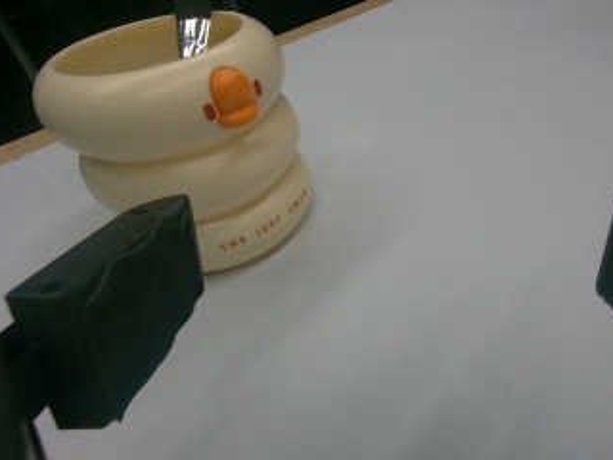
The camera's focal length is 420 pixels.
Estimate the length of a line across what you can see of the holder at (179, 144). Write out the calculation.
True size: about 9.3 cm
Opposite edges: (80, 169), (295, 119)
Size in pixels = sqrt((295 - 80)^2 + (169 - 119)^2) = 221 px
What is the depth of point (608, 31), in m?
0.41
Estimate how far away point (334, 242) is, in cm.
21.5
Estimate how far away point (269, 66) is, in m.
0.17
